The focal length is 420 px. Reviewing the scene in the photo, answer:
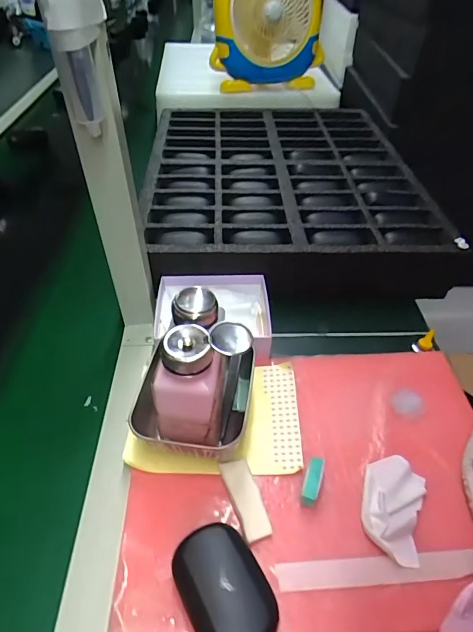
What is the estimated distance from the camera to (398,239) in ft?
1.80

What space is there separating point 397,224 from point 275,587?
464 mm

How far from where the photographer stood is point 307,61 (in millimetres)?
985

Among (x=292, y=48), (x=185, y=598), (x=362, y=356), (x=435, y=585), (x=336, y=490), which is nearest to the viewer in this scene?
(x=185, y=598)

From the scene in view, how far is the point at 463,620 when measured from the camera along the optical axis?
233 mm

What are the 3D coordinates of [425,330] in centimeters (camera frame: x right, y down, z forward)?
(23.9, 1.8, 52.8)

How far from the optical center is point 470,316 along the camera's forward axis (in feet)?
3.44

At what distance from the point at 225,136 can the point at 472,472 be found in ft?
2.17

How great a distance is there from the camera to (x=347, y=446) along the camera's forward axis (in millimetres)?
403

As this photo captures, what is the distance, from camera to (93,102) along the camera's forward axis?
0.33 m

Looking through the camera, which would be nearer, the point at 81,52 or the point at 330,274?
the point at 81,52

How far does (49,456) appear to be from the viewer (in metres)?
0.43

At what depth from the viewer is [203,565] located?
29.6 centimetres

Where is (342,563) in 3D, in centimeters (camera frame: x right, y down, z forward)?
(8.4, 19.6, 32.7)

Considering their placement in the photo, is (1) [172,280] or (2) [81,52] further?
(1) [172,280]

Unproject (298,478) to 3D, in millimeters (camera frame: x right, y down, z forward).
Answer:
(56, 146, 372)

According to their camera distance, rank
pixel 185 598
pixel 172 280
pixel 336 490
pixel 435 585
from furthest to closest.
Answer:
pixel 172 280
pixel 336 490
pixel 435 585
pixel 185 598

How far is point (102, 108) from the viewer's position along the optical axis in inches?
13.30

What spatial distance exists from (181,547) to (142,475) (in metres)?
0.09

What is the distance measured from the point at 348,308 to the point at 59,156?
799 mm

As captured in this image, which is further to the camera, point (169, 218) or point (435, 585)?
point (169, 218)

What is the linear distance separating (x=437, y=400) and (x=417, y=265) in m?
0.18

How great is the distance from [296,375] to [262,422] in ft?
0.23
